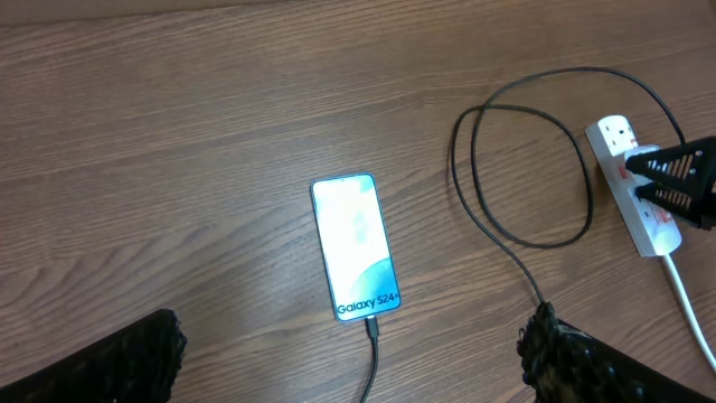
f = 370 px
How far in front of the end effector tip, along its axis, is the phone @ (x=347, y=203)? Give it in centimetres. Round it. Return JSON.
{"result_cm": 30}
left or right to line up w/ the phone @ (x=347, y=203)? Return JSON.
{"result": "left"}
